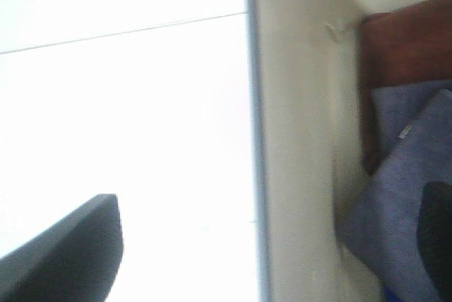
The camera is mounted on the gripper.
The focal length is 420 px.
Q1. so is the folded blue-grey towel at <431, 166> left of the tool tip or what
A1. No.

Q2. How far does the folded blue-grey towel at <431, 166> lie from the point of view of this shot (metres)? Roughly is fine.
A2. About 0.33 metres.

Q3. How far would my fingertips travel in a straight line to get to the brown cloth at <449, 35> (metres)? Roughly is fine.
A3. About 0.32 metres.

